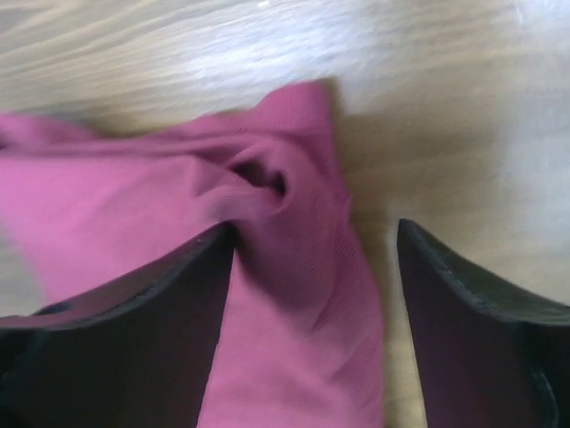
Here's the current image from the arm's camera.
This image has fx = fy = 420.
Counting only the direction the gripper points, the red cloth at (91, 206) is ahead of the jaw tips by 0.018m.
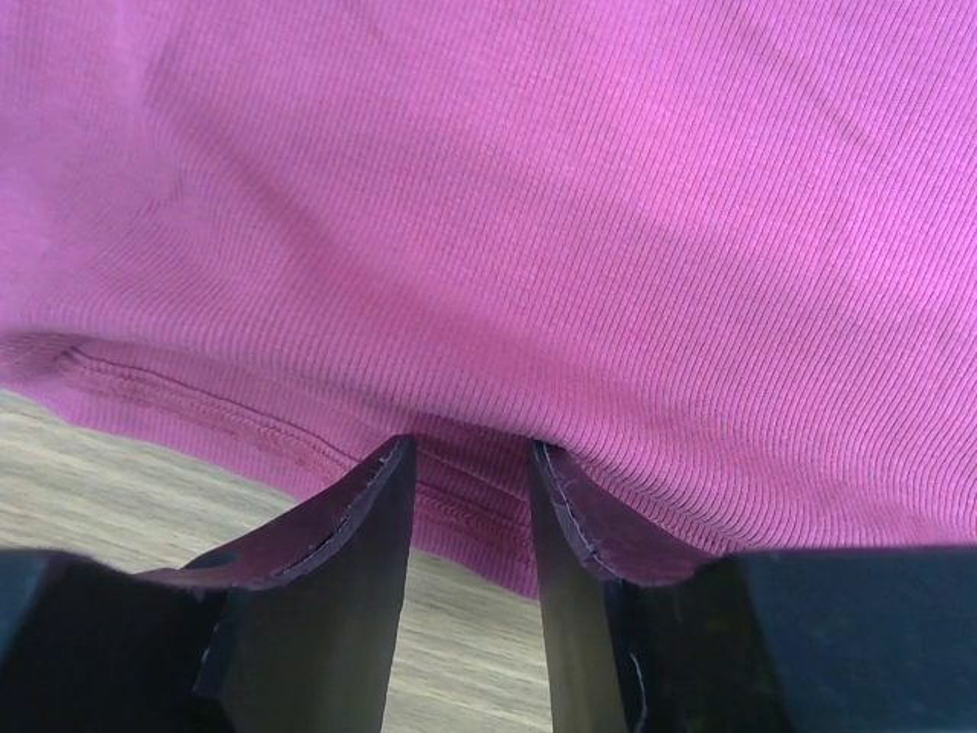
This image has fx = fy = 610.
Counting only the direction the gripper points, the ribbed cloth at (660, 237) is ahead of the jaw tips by 0.031m.
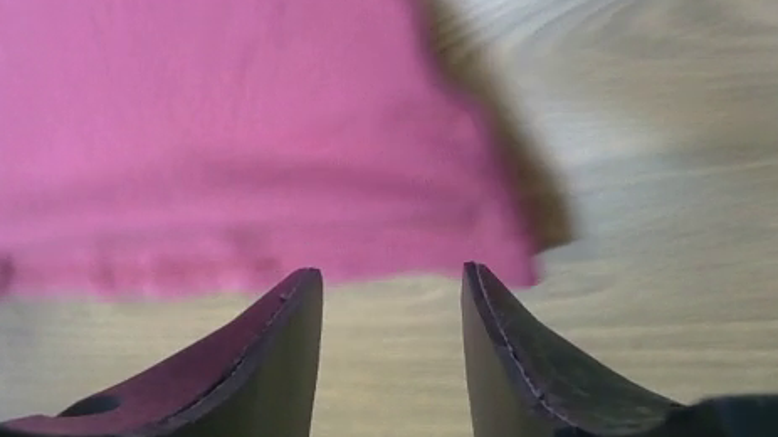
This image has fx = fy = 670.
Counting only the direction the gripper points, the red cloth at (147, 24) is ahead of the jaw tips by 0.151m.
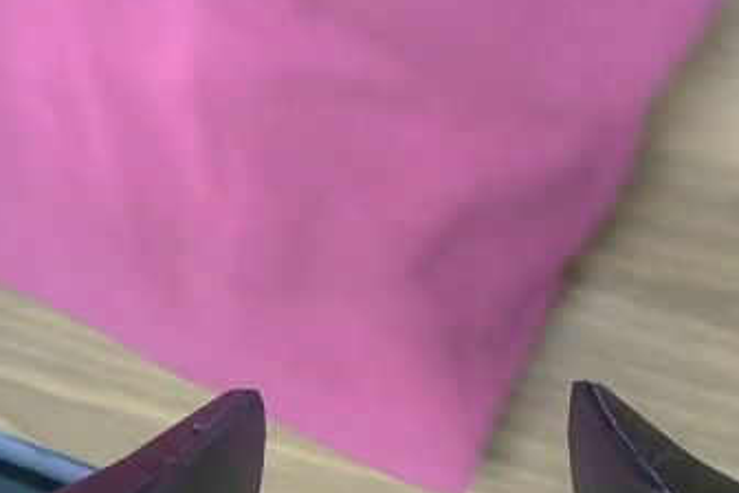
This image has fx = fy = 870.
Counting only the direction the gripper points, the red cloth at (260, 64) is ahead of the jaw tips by 0.075m.
